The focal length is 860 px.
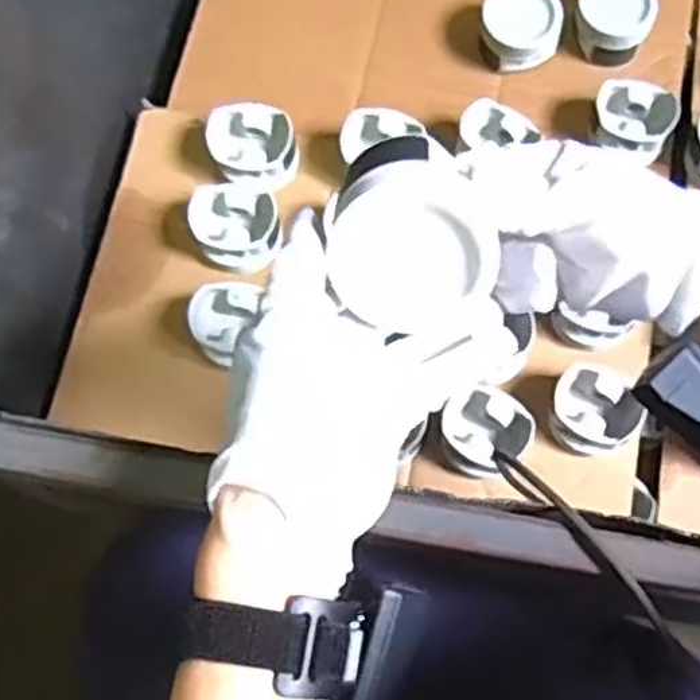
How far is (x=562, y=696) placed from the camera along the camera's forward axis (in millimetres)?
437

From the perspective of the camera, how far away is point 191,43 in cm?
88.9

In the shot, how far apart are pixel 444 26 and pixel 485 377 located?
37.4 centimetres

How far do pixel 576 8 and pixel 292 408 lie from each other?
63.7 centimetres

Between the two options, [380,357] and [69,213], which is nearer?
[380,357]

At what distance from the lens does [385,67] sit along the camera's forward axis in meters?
0.864

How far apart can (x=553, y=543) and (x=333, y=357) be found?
5.14 inches

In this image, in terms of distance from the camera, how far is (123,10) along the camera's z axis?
836 millimetres

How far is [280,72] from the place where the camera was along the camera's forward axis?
870 mm

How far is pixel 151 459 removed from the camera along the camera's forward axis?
0.416m

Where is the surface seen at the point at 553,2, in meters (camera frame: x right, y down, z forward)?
(0.195, -0.329, 0.822)

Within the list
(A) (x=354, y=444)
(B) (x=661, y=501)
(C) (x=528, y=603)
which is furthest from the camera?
(B) (x=661, y=501)

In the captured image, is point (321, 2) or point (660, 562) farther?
point (321, 2)

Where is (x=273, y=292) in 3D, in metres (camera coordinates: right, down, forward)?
(-0.030, -0.023, 0.358)

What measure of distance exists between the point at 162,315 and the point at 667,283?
0.522m

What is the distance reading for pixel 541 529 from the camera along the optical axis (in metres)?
0.382

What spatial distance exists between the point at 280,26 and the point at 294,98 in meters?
0.087

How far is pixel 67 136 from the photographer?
77.4cm

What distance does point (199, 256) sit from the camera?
804mm

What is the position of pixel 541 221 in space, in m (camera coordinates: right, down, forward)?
(0.088, -0.058, 0.390)

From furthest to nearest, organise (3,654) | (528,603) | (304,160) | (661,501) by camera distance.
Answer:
(3,654) → (304,160) → (661,501) → (528,603)

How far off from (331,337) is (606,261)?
13.0 centimetres

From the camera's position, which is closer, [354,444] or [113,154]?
[354,444]
